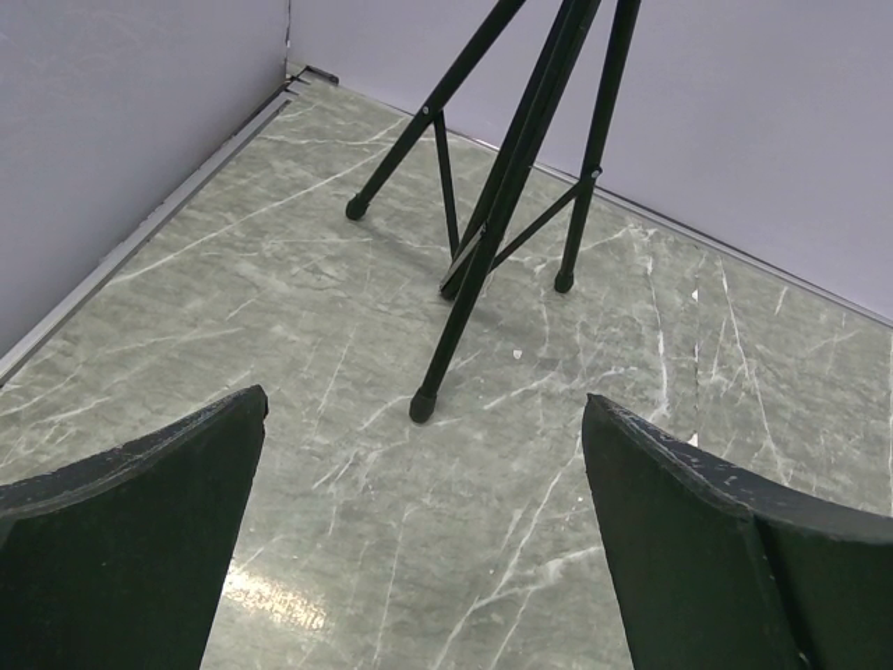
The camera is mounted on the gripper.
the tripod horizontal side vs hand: right
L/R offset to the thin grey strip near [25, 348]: left: 0.289 meters
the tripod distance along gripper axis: 0.182 meters
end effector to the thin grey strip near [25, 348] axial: 0.150 meters
